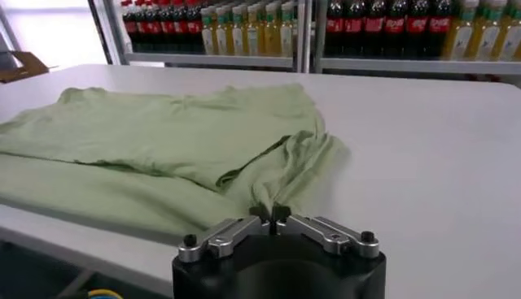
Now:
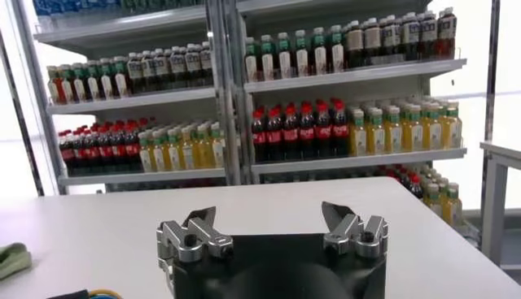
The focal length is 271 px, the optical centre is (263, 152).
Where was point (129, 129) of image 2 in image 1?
[192, 4]
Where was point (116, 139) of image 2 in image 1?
[178, 14]
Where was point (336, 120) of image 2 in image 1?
[438, 10]
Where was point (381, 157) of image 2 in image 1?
[481, 64]
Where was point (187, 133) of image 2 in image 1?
[253, 13]
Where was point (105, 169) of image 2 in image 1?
[167, 47]
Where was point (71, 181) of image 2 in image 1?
[134, 57]
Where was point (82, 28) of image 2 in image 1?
out of view
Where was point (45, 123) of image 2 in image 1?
out of view
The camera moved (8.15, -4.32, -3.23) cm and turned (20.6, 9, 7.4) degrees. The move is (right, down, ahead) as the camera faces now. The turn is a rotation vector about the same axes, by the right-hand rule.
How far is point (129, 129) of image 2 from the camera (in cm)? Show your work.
Match in image 1: (192, 4)
Lens distortion: small
With the camera's turn undone = (192, 4) rotated by (-20.6, -9, -7.4) degrees = (143, 121)
Disparity in x = 143 - 129 = 14 px
Pixels from centre = 143 - 263 = -120 px
Depth = (focal length * move right - pixels from centre * move ahead) / disparity = (271 * 8.15 - (-120) * (-3.23)) / 14 = (2208.65 - 387.6) / 14 = 1821.05 / 14 = 130.1 cm
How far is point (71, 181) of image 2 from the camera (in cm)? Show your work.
Match in image 1: (134, 57)
Lens distortion: small
With the camera's turn undone = (134, 57) rotated by (-20.6, -9, -7.4) degrees = (79, 175)
Disparity in x = 79 - 71 = 8 px, too small to triangulate
Estimated depth ≈ 135.6 cm
